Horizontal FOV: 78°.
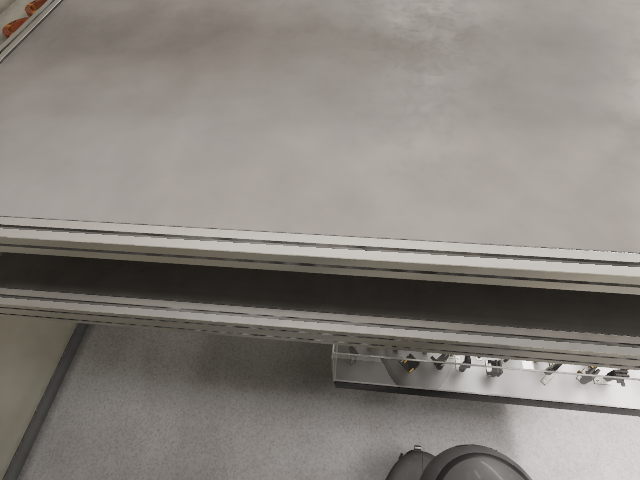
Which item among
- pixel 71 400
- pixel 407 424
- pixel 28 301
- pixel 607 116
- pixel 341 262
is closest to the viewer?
pixel 341 262

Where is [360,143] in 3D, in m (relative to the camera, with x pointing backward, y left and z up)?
(-0.721, -0.074, 0.177)

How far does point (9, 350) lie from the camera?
2017mm

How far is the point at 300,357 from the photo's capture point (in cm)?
240.8

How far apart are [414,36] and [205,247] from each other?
0.704 m

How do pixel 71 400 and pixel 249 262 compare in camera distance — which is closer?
pixel 249 262

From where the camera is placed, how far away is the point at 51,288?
907 millimetres

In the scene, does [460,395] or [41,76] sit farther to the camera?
[460,395]

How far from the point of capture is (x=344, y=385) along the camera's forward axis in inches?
61.29

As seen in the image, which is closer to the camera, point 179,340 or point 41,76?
point 41,76

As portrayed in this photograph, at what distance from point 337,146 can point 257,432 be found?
195.0cm

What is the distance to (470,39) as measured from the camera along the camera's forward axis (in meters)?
0.903

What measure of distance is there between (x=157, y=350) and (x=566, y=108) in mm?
2469

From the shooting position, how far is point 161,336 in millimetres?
2529

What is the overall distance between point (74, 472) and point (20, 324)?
84.3 centimetres

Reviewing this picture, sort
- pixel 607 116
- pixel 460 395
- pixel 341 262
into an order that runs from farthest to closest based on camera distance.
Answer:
1. pixel 460 395
2. pixel 607 116
3. pixel 341 262

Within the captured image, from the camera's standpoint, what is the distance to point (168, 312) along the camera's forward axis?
0.858 m

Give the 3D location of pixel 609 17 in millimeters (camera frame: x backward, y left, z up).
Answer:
(-929, -683, 525)

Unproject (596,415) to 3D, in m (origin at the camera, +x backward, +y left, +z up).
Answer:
(-2.149, -1.508, -0.957)

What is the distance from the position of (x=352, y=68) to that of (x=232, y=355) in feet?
6.598

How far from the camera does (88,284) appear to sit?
0.908 metres

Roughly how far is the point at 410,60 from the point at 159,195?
1.976 feet

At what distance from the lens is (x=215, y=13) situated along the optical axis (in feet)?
3.385
